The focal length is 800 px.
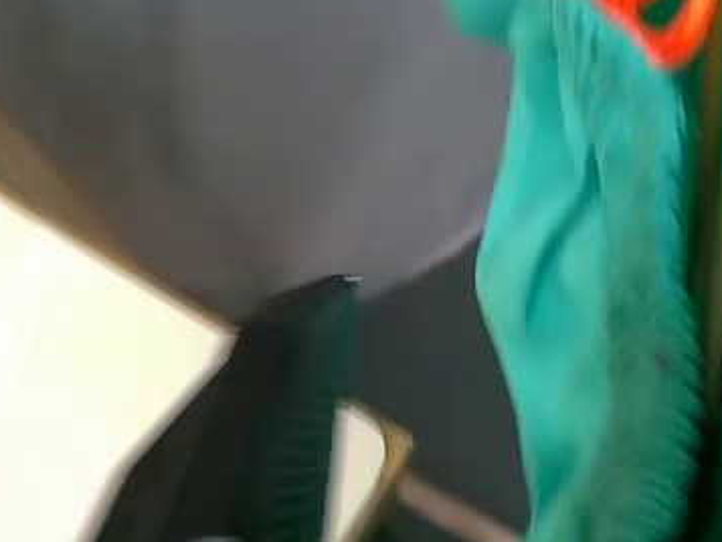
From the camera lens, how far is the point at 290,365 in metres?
0.082

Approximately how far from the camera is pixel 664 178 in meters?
0.075

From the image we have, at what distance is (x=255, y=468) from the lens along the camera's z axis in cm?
7.2

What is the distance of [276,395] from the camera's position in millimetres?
78

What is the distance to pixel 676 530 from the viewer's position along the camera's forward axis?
66mm

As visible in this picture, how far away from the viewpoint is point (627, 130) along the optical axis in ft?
0.257

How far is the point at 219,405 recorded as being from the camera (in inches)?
3.09
